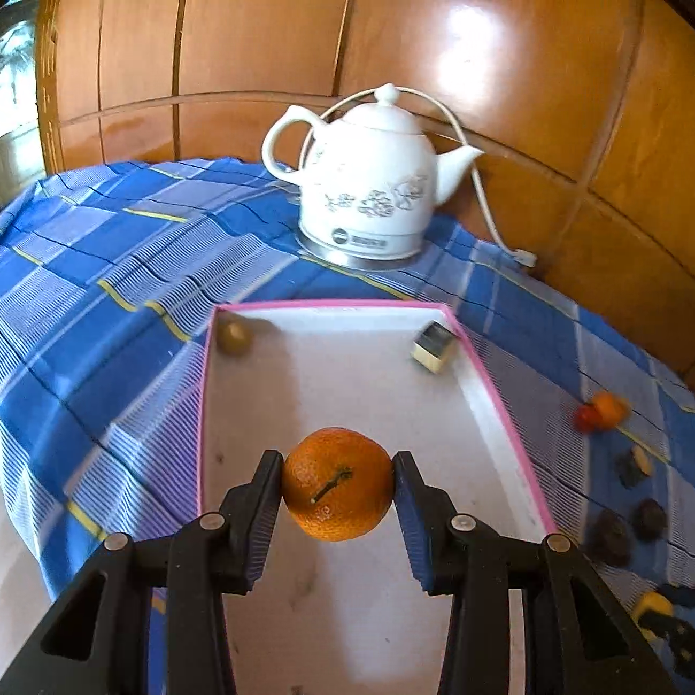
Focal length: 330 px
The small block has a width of 2.7 centimetres.
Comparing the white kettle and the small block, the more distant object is the white kettle.
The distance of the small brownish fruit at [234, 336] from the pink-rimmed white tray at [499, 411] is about 18.9 centimetres.
